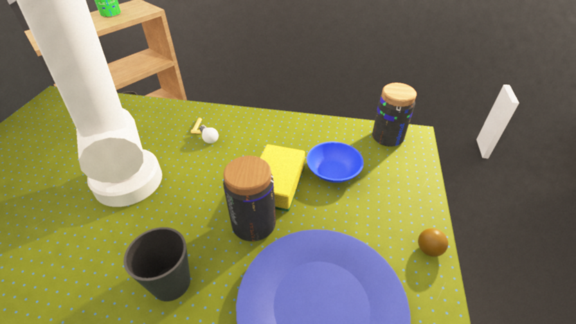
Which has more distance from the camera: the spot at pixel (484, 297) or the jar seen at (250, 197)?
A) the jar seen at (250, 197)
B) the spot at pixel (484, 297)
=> B)
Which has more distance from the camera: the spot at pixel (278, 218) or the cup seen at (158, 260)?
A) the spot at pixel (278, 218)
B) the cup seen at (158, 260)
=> A)
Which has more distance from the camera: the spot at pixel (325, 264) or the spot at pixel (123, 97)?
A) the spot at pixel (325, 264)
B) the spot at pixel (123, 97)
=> B)
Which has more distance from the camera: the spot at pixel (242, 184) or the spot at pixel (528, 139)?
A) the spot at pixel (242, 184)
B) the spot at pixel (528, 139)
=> B)
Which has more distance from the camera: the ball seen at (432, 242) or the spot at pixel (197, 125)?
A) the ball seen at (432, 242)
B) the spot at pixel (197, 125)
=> B)
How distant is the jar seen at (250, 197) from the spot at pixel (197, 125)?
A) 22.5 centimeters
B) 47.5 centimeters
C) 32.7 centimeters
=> C)
